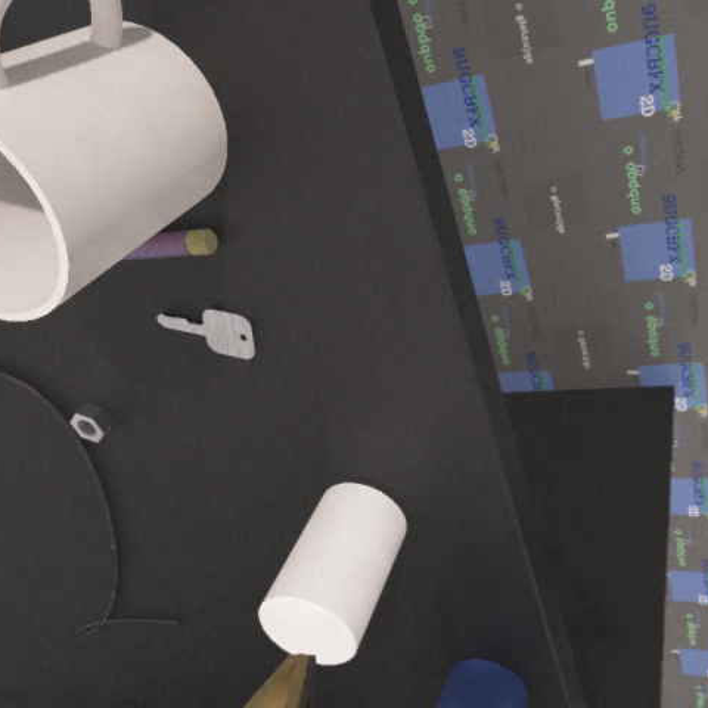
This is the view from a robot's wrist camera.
**How far forward, along the gripper's axis, is the cylinder from the tips of the jaws in inches? Round it.**
7 inches

**what sideways move puts the gripper in line with the marker in inches? Round it.**
5 inches left

**What move in the gripper's own frame would carry the fingertips to the mug at pixel <81, 152> in inches? Round it.**
5 inches left; 2 inches up; 6 inches forward

**Relative to the TCP, is the key off to the right?**
nope

